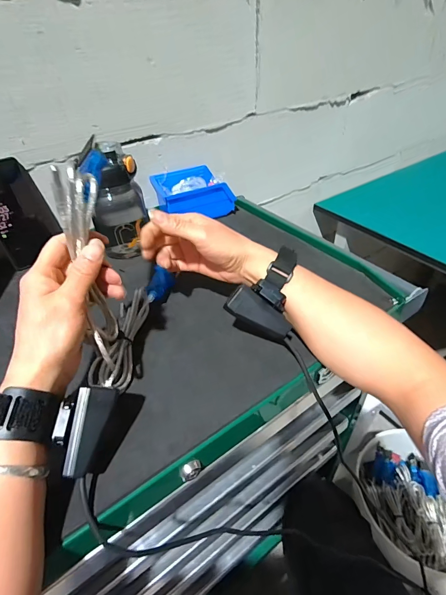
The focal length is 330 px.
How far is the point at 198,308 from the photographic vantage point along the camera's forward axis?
447 mm

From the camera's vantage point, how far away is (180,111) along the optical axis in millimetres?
619

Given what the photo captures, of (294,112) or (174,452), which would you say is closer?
(174,452)

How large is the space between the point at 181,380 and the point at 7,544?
189 millimetres

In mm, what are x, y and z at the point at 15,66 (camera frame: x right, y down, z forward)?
(-280, -312, 442)

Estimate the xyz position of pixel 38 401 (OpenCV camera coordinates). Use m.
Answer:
(-0.137, 0.077, 0.242)

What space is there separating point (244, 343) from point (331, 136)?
0.73m

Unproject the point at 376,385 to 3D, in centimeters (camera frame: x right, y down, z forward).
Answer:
(15.1, 8.7, 32.2)

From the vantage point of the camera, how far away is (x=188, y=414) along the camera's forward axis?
0.33 m

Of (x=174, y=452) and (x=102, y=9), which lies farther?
(x=102, y=9)

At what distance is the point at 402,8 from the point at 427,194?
0.52m

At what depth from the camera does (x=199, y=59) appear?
1.931 ft

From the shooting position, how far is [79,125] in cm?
52.2

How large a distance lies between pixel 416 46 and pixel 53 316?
1.15 m

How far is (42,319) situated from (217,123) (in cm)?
57.7

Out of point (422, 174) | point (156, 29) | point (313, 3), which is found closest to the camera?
point (156, 29)

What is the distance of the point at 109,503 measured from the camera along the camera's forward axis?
0.883ft

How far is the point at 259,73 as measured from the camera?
66.4 centimetres

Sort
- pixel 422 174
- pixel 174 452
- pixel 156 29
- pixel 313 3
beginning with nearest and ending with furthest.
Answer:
pixel 174 452 < pixel 156 29 < pixel 313 3 < pixel 422 174

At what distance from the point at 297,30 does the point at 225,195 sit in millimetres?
384

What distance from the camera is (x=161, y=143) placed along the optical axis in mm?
612

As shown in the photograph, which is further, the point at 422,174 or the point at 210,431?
the point at 422,174

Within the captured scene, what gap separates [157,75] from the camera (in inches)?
22.35
